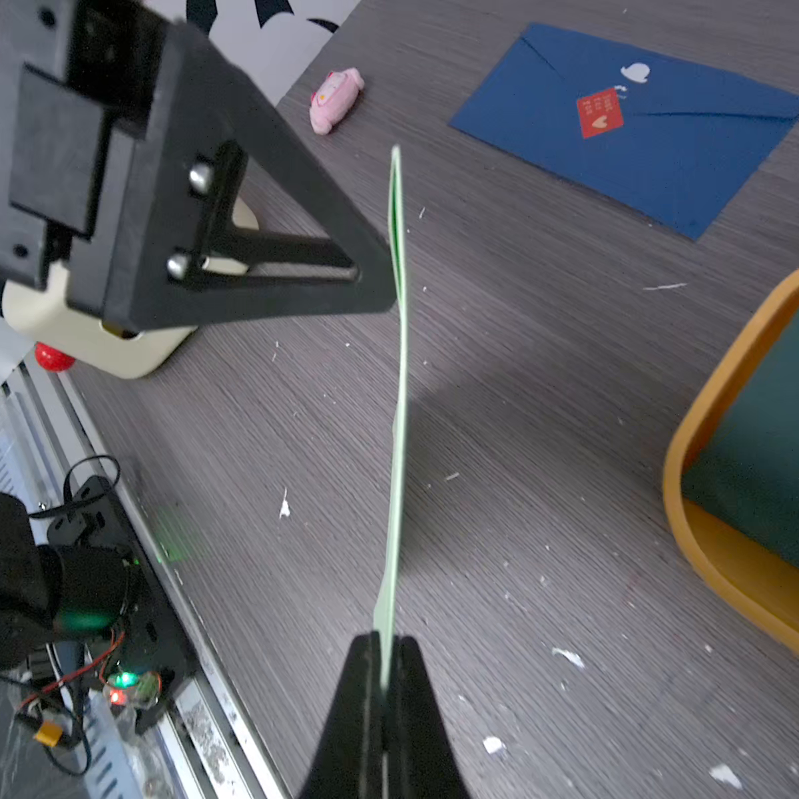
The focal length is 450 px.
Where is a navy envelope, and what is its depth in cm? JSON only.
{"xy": [708, 120], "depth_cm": 30.1}
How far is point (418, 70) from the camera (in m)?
0.43
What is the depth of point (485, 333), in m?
0.32
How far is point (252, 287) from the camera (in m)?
0.13
